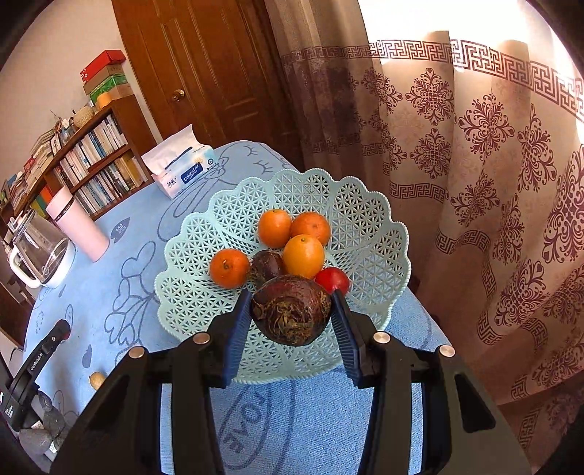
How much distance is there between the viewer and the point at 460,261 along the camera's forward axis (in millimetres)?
442

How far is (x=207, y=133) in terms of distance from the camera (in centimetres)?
111.6

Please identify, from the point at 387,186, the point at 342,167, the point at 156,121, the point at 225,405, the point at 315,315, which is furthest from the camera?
the point at 156,121

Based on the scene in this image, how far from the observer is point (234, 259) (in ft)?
0.649

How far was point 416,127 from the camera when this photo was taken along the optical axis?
435 millimetres

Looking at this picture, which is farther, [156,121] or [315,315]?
[156,121]

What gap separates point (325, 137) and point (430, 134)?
465 millimetres

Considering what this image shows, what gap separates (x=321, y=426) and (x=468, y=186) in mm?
420

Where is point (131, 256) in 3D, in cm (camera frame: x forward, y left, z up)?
(29.6, 25.4, -2.7)

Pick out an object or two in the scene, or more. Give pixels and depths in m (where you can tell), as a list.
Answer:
- dark purple round fruit (291,315): 0.101 m
- patterned curtain (492,164)
- pale green lattice fruit basket (369,219): 0.200 m
- red tomato (332,279): 0.174 m

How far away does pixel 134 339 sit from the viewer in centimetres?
19.4

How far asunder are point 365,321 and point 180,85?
1331 millimetres

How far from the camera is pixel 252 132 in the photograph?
115.9 centimetres

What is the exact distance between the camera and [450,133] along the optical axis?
0.390 meters

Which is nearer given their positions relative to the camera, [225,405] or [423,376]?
[423,376]

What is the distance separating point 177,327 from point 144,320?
0.114 m

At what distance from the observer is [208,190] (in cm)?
35.9

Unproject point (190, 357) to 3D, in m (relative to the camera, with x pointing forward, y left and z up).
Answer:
(0.065, 0.035, -0.041)
